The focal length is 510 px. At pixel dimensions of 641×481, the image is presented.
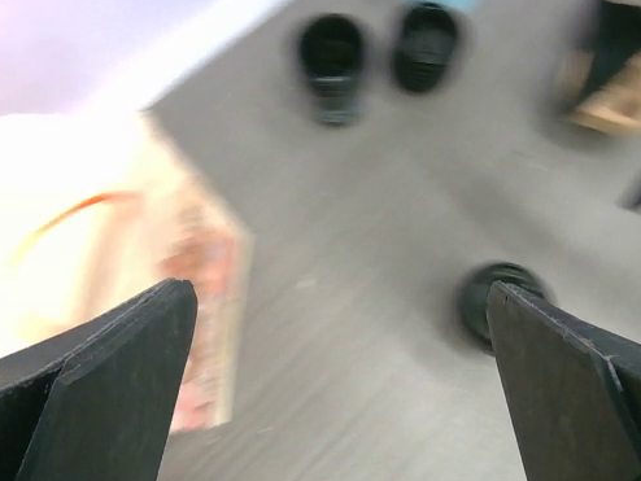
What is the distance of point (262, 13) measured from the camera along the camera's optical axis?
0.71 metres

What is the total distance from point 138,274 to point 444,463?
35.4 cm

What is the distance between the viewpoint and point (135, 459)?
11.1cm

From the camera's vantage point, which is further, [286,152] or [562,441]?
[286,152]

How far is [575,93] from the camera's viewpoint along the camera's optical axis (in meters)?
0.37

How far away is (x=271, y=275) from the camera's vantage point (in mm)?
593

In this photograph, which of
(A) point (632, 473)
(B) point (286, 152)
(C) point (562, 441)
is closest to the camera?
(A) point (632, 473)

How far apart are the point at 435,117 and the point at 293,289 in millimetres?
279

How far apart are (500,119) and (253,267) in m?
0.35

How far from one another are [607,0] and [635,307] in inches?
14.45

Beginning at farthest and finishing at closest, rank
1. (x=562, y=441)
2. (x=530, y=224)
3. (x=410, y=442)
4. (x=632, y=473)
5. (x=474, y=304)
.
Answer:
1. (x=530, y=224)
2. (x=410, y=442)
3. (x=474, y=304)
4. (x=562, y=441)
5. (x=632, y=473)

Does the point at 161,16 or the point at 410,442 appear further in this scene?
the point at 161,16

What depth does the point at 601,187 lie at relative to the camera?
584 millimetres

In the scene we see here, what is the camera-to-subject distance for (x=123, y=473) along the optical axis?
10.5 centimetres

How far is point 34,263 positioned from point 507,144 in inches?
20.30

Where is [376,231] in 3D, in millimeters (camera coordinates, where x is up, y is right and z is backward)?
(11, 67, -596)

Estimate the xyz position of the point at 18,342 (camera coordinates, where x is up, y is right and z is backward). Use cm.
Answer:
(-6.3, -18.6, -32.5)

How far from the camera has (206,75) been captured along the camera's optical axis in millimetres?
688

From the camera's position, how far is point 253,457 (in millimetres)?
535

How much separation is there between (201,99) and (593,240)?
0.52 meters

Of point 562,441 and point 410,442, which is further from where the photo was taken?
point 410,442

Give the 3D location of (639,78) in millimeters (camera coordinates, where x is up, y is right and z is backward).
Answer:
(191, 375, -569)

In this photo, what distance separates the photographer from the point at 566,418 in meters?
0.10
